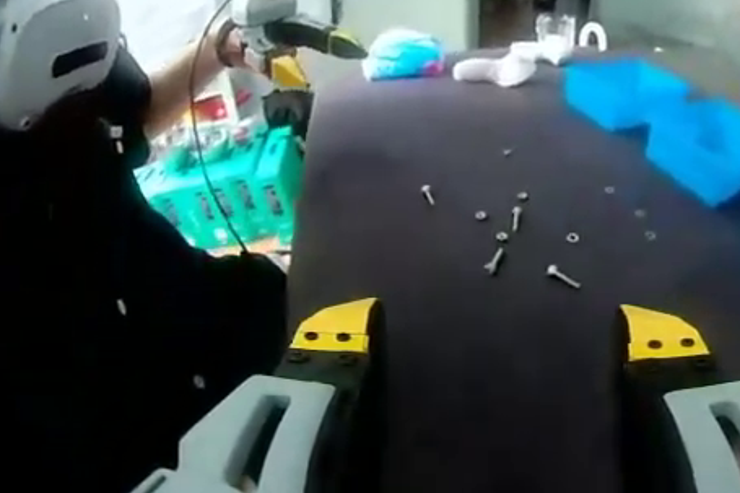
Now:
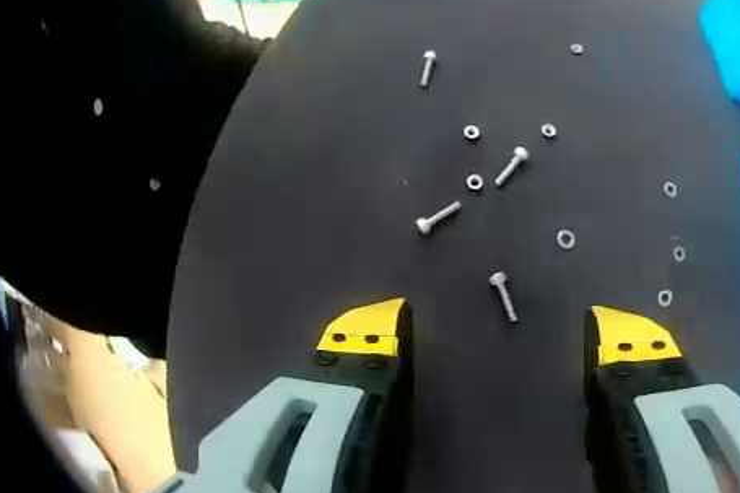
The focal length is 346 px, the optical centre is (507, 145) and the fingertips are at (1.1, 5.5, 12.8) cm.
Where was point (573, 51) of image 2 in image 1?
[505, 154]
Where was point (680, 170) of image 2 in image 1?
[610, 177]
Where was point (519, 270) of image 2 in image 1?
[559, 262]
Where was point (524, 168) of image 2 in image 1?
[523, 218]
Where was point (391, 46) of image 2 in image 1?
[392, 194]
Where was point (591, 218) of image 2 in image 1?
[578, 223]
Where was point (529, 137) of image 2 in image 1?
[514, 203]
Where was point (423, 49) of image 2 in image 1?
[419, 186]
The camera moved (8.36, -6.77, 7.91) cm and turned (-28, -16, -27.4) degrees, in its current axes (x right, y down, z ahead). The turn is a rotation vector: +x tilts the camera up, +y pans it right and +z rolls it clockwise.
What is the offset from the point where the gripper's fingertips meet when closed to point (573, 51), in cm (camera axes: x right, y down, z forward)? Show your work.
Match in image 1: (505, 154)
Lens distortion: small
Corrected for the turn = (505, 154) rotated by (28, 16, 27.4) degrees = (648, -1)
Disparity in x = 648 − 573 = 75 px
Pixels from centre = 648 − 507 = 141 px
Depth = (focal length × move right − pixels from centre × move ahead) / disparity = (346 × 8.36 − 141 × 7.91) / 75 = (2892.56 − 1115.31) / 75 = 1777.25 / 75 = 23.7 cm
Right of the camera ≈ 4.7 cm
Down from the camera ≈ -6.7 cm
Offset = (right, down, depth) − fingertips = (4.7, -6.7, 23.7) − (1.1, 5.5, 12.8) = (3.6, -12.2, 10.9) cm
Would the fingertips close on that exact spot? no
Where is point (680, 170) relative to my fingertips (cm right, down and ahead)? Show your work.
Match in image 1: (610, 177)
Lens distortion: significant, but it mostly cancels in the depth
Corrected for the turn = (610, 177) rotated by (28, 16, 27.4) degrees = (745, 80)
Disparity in y = 80 − 170 = -90 px
Pixels from centre = 80 − 145 = -65 px
Depth = (focal length × move down − pixels from centre × move ahead) / disparity = (346 × (-6.77) − (-65) × 7.91) / (-90) = (-2342.42 − (-514.15)) / (-90) = -1828.27 / (-90) = 20.3 cm
Right of the camera ≈ 11.2 cm
Down from the camera ≈ 1.6 cm
Offset = (right, down, depth) − fingertips = (11.2, 1.6, 20.3) − (1.1, 5.5, 12.8) = (10.1, -3.9, 7.5) cm
Would the fingertips close on that exact spot? no
